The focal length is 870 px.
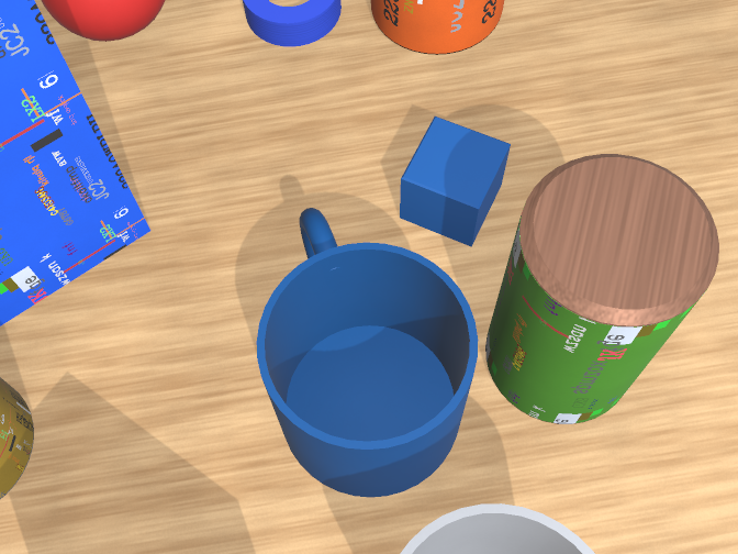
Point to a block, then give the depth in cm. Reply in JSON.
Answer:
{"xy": [453, 180], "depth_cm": 40.3}

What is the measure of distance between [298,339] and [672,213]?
6.47 inches

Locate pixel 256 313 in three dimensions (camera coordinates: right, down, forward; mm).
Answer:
(-54, 18, 419)

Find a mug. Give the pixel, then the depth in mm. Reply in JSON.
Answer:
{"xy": [367, 362], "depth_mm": 403}

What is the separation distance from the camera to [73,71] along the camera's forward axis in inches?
19.06

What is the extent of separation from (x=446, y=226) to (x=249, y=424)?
133 millimetres

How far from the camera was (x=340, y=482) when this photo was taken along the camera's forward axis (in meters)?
0.36

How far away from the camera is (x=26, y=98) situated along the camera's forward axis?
321 millimetres

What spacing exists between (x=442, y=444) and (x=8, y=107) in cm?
21.0

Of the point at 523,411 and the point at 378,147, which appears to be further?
the point at 378,147

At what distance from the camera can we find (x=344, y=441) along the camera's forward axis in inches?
12.11

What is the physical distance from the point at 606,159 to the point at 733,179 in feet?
0.56

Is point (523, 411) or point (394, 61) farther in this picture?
point (394, 61)

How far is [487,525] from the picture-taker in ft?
0.97

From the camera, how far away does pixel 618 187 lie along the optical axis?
0.30m

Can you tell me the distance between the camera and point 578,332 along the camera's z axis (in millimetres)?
299

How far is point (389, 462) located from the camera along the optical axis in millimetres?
326

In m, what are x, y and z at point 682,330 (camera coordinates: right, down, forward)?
(0.145, 0.025, 0.412)
